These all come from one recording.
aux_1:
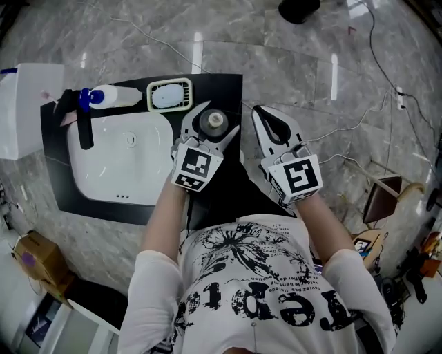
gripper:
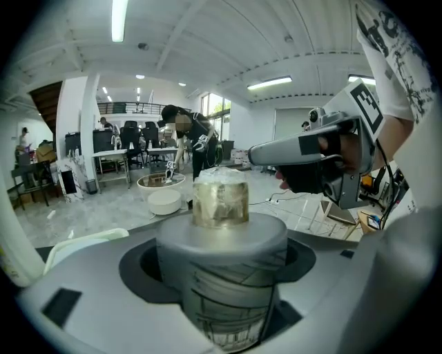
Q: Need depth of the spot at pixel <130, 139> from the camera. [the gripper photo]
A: 2.04 meters
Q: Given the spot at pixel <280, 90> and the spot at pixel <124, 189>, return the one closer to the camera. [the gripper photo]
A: the spot at pixel <124, 189>
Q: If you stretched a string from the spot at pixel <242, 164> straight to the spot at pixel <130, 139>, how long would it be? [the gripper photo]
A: 4.52 meters
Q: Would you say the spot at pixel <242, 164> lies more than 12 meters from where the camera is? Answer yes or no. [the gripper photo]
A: no
